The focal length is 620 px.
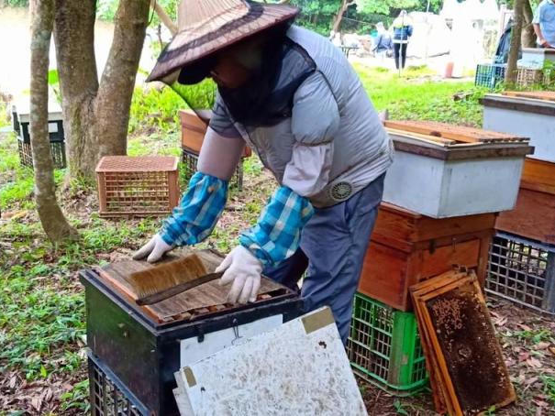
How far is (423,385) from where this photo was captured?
309 cm

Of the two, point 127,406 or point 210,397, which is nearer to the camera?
point 210,397

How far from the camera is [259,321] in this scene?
1877 mm

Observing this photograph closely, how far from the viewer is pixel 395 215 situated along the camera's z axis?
2.84m

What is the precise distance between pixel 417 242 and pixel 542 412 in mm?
1049

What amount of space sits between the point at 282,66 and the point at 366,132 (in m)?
0.53

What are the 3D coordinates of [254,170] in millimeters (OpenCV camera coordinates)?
(-285, -459, 7593)

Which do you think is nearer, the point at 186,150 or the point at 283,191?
the point at 283,191

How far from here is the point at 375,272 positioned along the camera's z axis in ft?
9.83

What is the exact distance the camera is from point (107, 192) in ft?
19.0

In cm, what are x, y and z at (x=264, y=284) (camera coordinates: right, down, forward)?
(-4, 25, 204)

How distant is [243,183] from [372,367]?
13.5 ft

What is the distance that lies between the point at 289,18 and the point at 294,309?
3.14 feet

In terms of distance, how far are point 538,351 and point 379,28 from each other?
73.5 feet

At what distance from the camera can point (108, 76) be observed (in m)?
6.35

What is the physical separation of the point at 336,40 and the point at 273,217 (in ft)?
93.0

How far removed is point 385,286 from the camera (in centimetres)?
295

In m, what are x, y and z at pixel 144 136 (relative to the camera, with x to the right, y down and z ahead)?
(-2.16, -1.15, 9.93)

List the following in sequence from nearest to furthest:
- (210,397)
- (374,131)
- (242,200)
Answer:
(210,397) → (374,131) → (242,200)

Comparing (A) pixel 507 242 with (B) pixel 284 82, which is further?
(A) pixel 507 242

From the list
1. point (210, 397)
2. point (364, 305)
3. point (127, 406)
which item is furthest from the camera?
point (364, 305)

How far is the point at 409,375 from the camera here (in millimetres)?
3005

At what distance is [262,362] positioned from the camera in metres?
1.69
